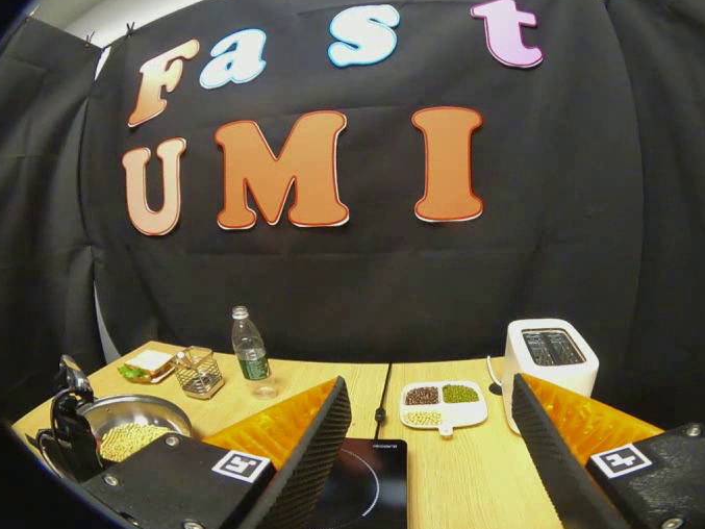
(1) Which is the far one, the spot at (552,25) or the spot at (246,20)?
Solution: the spot at (246,20)
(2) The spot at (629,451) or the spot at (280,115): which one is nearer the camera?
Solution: the spot at (629,451)
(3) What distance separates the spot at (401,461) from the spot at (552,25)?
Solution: approximately 1.17 meters
